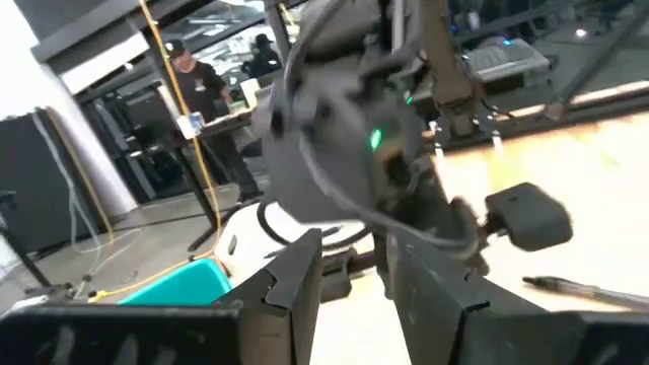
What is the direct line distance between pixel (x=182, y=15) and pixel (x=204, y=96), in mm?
1703 millimeters.
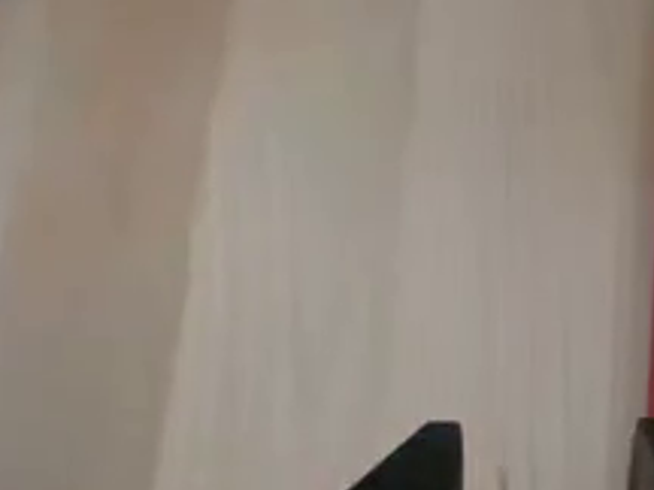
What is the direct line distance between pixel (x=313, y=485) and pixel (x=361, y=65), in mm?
95 millimeters.
